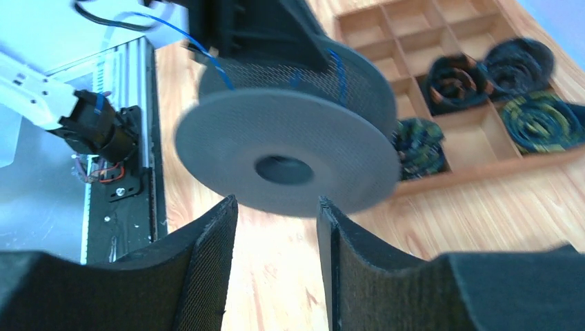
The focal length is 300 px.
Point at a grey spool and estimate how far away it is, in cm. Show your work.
Position in the image: (274, 146)
Edges: (176, 131), (399, 173)
Span in the image = √((399 - 176)² + (173 - 131)²) = 227 px
Real span ≈ 18.0 cm
Distance from the camera = focal length · real span / span in the image = 300 · 18.0 / 227 = 23.8 cm
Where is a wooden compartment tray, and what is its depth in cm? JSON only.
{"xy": [386, 24], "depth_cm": 52.8}
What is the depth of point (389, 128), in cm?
28.2
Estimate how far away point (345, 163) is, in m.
0.236
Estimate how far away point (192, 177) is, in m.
0.524
